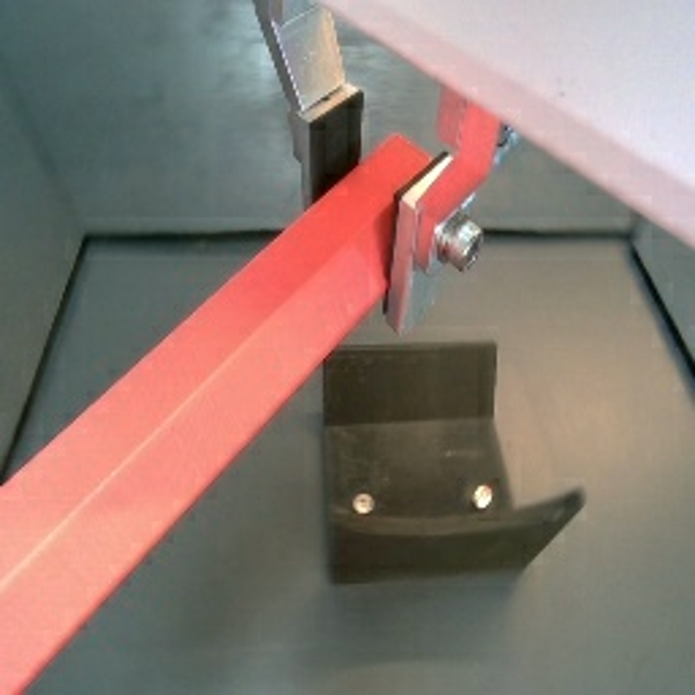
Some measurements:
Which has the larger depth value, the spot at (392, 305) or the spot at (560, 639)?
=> the spot at (560, 639)
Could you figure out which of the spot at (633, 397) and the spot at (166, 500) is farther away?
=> the spot at (633, 397)
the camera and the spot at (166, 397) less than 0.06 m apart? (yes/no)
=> no
